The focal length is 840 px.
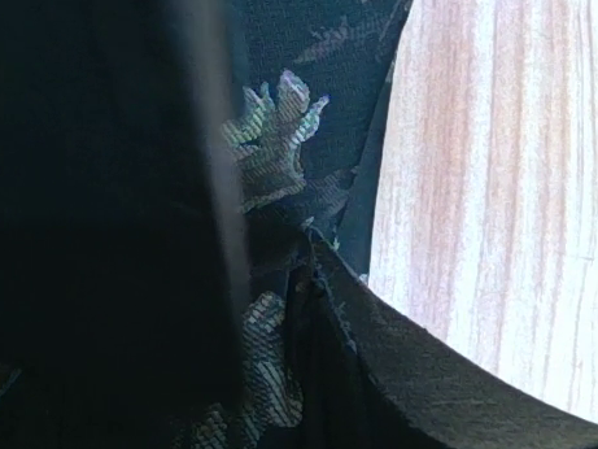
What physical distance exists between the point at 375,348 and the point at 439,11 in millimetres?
83

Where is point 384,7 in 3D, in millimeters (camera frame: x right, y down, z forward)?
(15, -38, 148)

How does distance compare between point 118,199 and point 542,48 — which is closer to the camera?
point 118,199

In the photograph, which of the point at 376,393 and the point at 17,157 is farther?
the point at 376,393

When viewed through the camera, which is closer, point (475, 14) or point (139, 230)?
point (139, 230)

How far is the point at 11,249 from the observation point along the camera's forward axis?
69 millimetres

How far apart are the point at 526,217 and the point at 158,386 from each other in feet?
0.326

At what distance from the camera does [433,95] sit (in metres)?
0.161

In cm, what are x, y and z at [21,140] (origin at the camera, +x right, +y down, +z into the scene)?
(-2.0, -0.6, 5.9)

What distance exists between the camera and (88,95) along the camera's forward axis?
0.056 metres

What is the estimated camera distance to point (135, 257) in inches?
2.85

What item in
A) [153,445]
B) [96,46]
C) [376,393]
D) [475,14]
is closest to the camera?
[96,46]

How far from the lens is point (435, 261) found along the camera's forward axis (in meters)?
0.167

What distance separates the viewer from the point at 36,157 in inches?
2.40

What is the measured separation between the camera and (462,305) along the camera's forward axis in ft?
0.559

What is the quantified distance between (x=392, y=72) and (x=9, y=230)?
4.08 inches

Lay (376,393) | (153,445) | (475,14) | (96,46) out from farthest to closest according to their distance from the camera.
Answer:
(475,14), (153,445), (376,393), (96,46)

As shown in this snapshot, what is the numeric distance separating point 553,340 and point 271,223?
0.068 m

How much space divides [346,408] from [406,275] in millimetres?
77

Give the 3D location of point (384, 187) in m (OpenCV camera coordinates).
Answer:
(0.016, -0.007, 0.163)

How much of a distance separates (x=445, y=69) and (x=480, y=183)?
23 millimetres

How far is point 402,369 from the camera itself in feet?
0.299

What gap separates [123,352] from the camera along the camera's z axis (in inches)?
3.36
